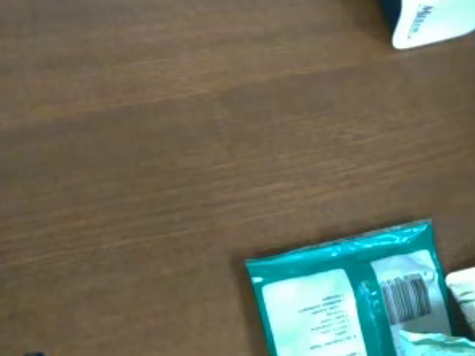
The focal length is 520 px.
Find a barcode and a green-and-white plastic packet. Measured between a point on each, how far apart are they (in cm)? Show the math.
Barcode: pixel (406, 297), depth ≈ 37.5 cm
Green-and-white plastic packet: pixel (350, 290), depth ≈ 36.4 cm
Gap in the image plane ≈ 4.2 cm
Depth gap = 37.5 - 36.4 = 1.1 cm
Distance = √(gap in the image plane² + depth gap²) = √(4.2² + 1.1²) = 4.3 cm
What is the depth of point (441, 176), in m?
0.421
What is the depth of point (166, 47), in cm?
40.7
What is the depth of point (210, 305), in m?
0.363
